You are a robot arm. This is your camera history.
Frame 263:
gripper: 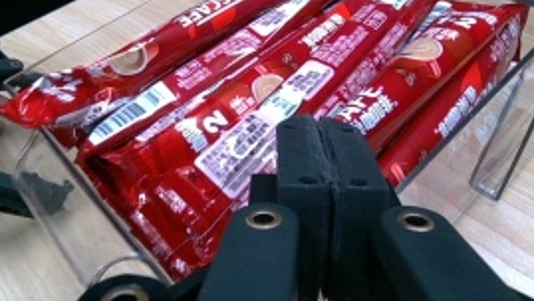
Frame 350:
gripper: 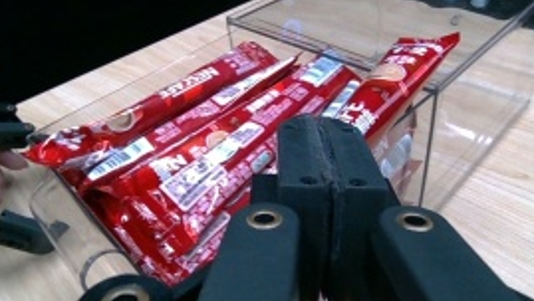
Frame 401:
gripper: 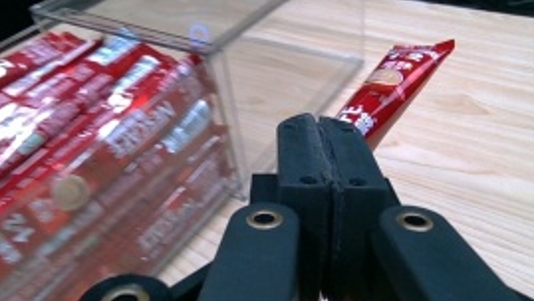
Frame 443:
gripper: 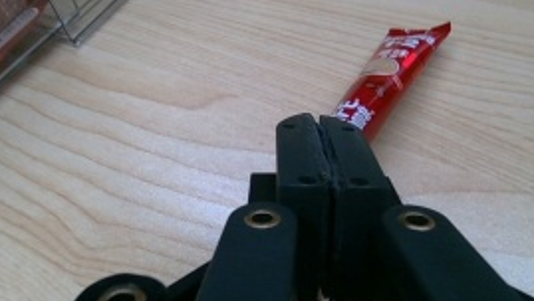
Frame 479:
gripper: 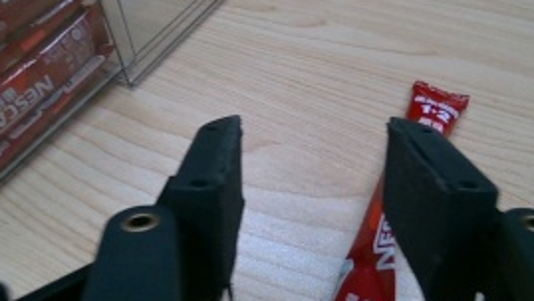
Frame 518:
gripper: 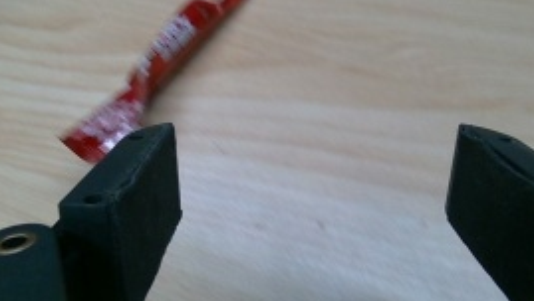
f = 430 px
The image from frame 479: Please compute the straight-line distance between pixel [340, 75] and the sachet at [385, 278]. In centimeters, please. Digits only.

11.8

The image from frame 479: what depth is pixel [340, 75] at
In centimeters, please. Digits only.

22.1

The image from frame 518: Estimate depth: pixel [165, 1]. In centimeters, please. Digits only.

22.0

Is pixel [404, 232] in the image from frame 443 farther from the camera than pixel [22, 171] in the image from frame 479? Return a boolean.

false

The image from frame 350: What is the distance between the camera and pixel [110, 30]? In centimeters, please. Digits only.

100.7

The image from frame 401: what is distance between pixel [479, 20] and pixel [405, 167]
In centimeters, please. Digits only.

23.5

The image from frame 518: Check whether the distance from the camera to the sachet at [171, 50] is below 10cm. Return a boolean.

false

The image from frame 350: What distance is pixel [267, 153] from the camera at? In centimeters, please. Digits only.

19.3

